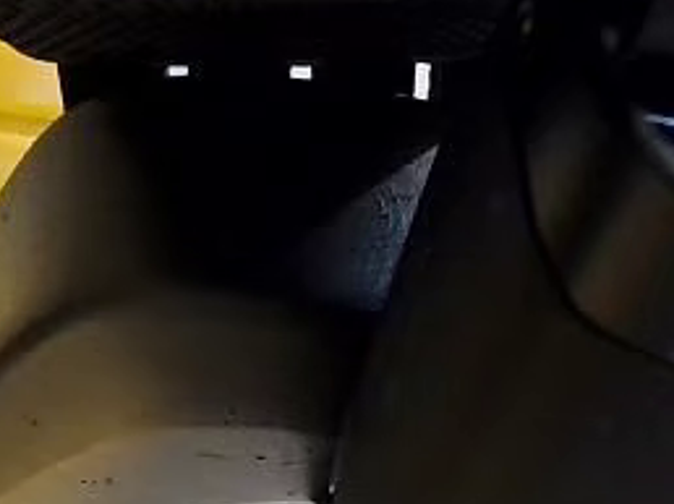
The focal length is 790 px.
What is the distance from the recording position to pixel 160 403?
8.7cm

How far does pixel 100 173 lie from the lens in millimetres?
89

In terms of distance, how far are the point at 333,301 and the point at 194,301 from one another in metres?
0.015

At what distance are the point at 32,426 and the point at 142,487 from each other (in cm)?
1.5

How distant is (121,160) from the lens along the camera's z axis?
8.9 centimetres

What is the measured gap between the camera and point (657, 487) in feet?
0.210

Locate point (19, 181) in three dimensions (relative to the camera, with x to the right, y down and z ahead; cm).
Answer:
(-4.0, -0.9, 9.8)

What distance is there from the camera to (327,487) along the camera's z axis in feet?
0.307

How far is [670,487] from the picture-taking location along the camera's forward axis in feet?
0.210

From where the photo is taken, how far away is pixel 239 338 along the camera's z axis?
83mm

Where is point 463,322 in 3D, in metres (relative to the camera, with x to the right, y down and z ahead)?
(0.010, 0.006, 0.065)

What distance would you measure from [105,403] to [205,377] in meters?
0.013

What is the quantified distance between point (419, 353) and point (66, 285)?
0.041 metres

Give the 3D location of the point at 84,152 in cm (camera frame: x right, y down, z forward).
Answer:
(-2.9, -1.1, 9.0)

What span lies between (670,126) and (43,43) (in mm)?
56

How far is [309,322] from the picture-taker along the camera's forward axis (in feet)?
0.268

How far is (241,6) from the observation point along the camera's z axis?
0.206 feet
